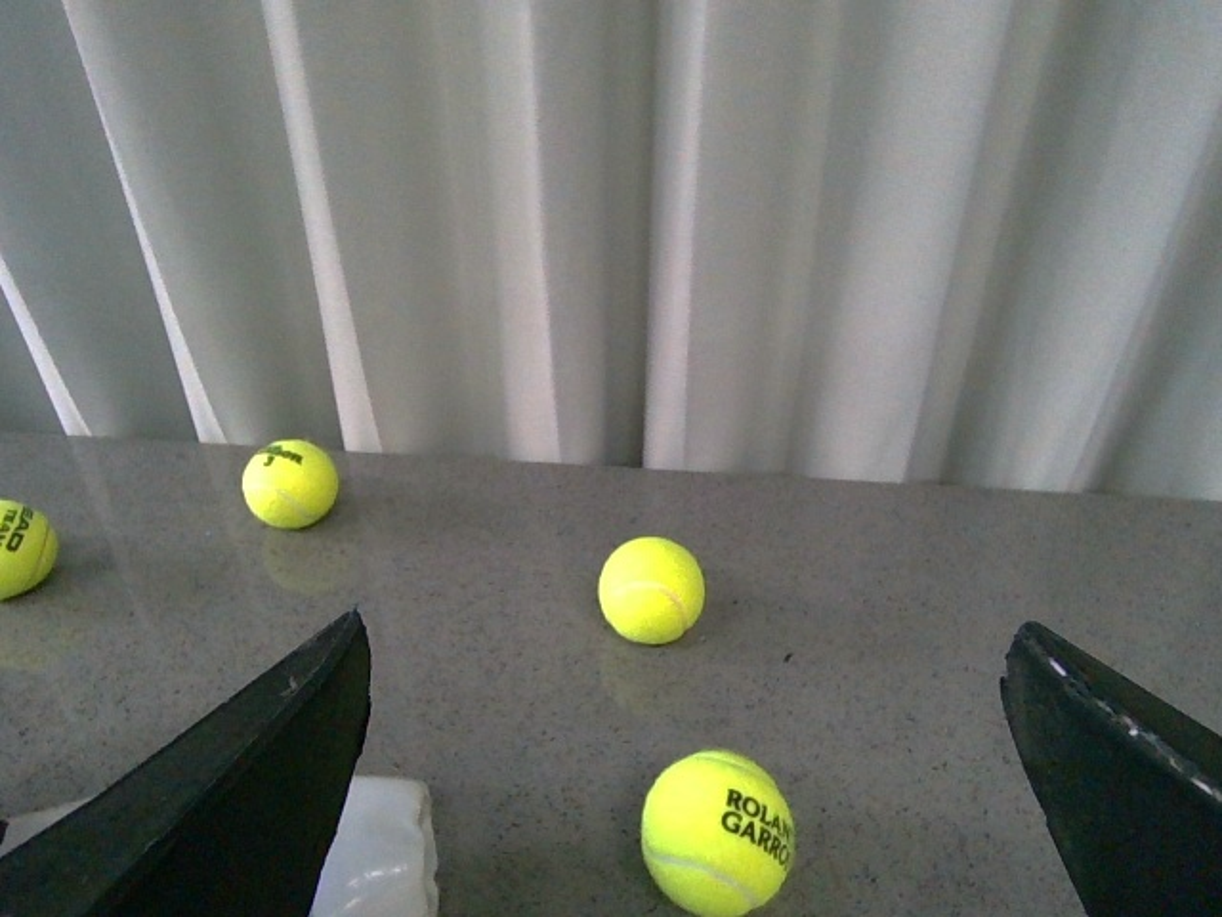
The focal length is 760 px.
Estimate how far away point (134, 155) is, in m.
0.57
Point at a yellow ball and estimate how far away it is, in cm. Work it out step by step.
Pixel: (718, 839)
Edges: (642, 832), (795, 832)
Apparent span = 795 − 642 = 153 px
True span ≈ 6.7 cm
Depth = focal length × true span / apparent span = 760 × 6.7 / 153 = 33.3 cm
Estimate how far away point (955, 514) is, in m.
0.64
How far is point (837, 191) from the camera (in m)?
0.58
